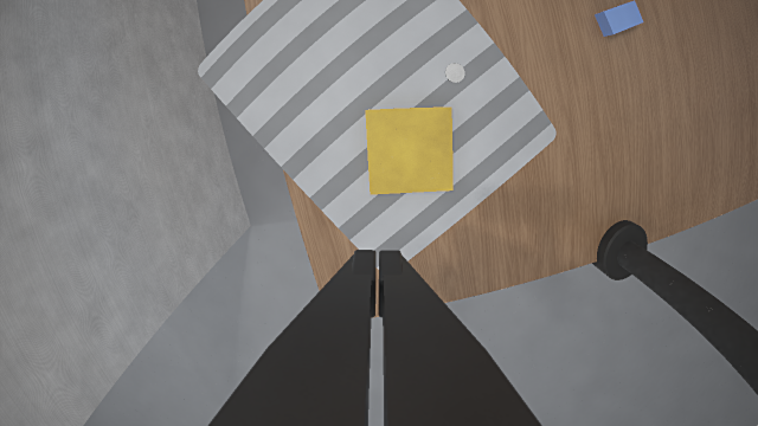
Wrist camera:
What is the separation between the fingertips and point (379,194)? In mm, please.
288 mm
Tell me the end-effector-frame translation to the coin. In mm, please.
87 mm to the right, 96 mm up, 286 mm forward
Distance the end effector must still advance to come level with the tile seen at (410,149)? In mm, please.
278 mm
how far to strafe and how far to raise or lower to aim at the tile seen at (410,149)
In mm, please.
36 mm to the right, 7 mm up
